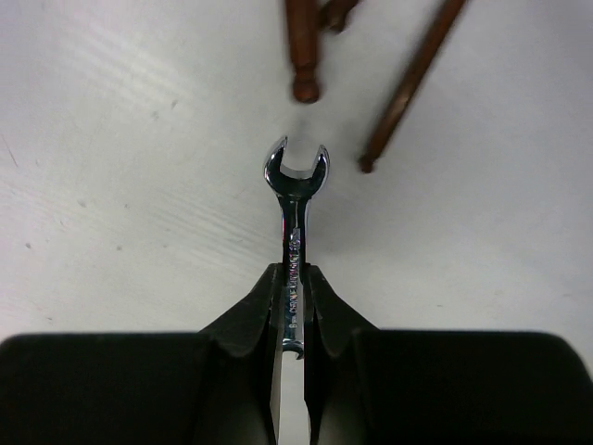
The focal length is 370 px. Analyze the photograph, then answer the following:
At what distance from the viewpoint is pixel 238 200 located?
143 mm

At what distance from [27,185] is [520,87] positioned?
0.178 meters

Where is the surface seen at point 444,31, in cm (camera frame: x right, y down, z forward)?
(4.3, -5.4, 10.2)

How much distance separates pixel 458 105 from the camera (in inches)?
4.68

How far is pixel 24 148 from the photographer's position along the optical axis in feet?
0.419

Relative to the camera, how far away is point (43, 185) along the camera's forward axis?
0.138m

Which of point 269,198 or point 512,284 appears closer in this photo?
point 269,198

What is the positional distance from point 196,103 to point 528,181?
0.125 m

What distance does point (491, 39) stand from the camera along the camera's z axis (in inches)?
4.18

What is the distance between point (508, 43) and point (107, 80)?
0.122m

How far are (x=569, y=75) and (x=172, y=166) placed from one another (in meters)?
0.134

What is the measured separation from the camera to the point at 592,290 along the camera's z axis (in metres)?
0.179

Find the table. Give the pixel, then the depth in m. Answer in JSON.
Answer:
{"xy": [111, 184], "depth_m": 0.138}

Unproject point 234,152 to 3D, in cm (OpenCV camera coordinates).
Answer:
(-2.1, -2.4, 12.9)

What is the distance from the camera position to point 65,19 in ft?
0.335

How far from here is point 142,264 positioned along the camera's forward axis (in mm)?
165

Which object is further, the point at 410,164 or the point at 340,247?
the point at 340,247

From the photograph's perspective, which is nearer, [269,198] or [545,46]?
[545,46]
